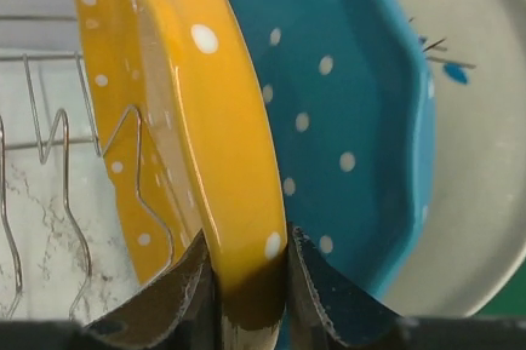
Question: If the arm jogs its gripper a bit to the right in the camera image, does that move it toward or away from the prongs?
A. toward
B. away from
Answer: B

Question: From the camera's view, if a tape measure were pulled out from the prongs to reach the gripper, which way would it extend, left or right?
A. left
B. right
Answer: B

